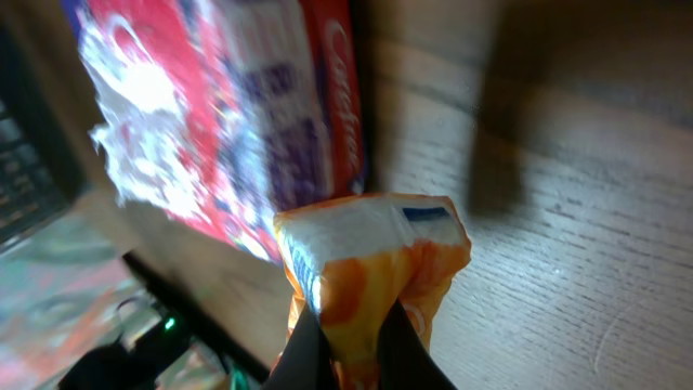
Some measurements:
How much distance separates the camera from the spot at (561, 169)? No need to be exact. It's roughly 11 cm from the lens.
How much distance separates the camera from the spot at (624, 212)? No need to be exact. It's roughly 10 cm from the lens.
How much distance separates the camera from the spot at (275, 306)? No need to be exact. It's roughly 31 cm from the lens.
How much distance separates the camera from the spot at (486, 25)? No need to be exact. It's roughly 10 cm from the lens.
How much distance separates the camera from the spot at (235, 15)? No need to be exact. It's roughly 9 cm from the lens.
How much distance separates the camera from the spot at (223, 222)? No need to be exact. It's roughly 14 cm from the lens.
